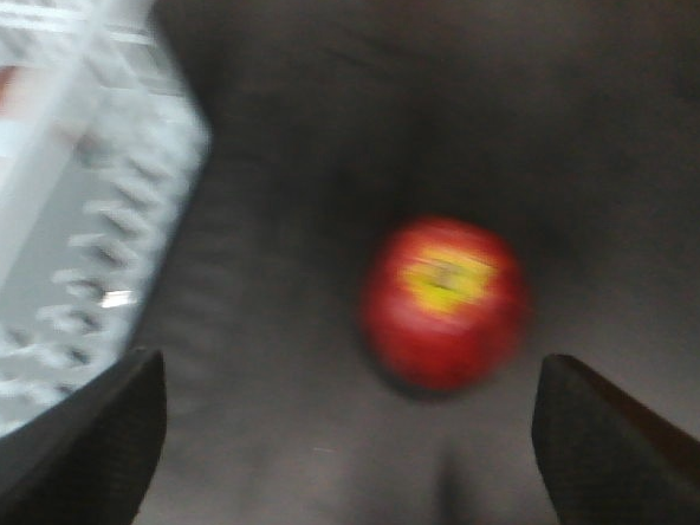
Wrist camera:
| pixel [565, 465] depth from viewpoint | 10.8 cm |
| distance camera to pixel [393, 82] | 35.9 cm |
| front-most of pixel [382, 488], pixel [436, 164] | pixel [382, 488] |
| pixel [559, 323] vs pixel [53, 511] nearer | pixel [53, 511] |
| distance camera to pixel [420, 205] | 32.9 cm |
